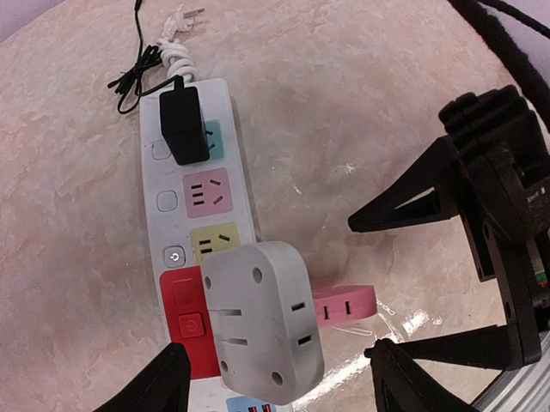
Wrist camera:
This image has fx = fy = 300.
Operator: Which is closer: the point at <319, 270>, the black adapter at <183, 124>?
Robot: the black adapter at <183, 124>
Operator: Which sits further from the lens, the white block at <261, 321> or the pink block at <344, 306>?
Robot: the pink block
Operator: Please determine whether the point at <233, 204> is closer to the camera than the point at <436, 98>.
Robot: yes
Operator: Between the white block at <261, 321> and the black adapter at <183, 124>, how far is it? I need it in mm.
Robot: 127 mm
Operator: Depth reading at the point at <364, 29>? I need it in mm.
Robot: 313 mm
Operator: How far is the point at <169, 112> from where the picture was taken? I need it in mm.
Robot: 179 mm
Operator: Is the point at <410, 136> or is the point at <112, 309> the farther one from the camera?
Robot: the point at <410, 136>
Operator: Now find how far the point at <233, 204> is from the pink block at <344, 306>. I need it in mm.
Robot: 108 mm
